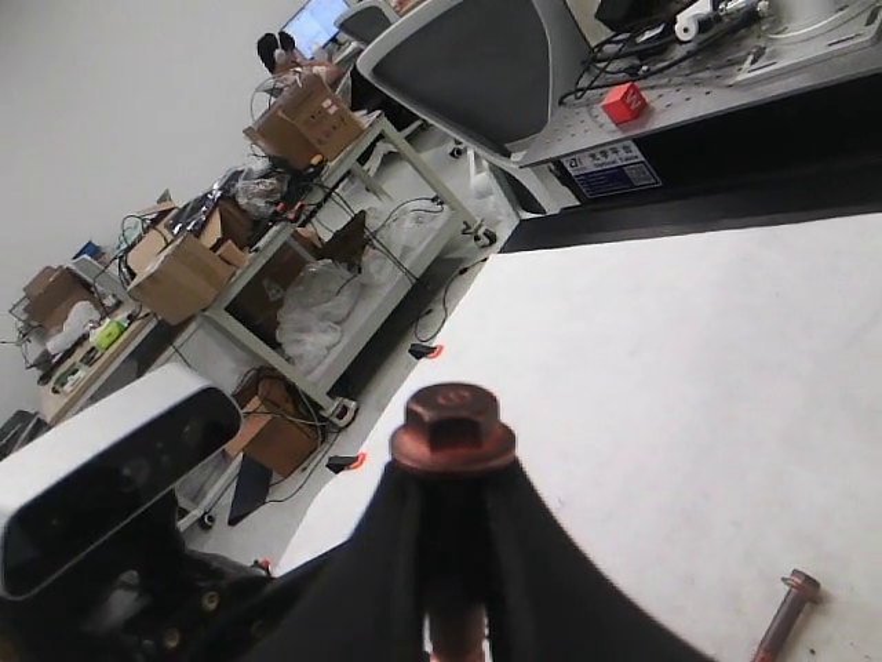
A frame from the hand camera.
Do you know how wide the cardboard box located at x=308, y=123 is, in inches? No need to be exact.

It's about 10 inches across.

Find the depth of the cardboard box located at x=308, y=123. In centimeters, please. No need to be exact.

About 217 centimeters.

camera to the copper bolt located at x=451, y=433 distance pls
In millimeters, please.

I'd say 99 millimeters.

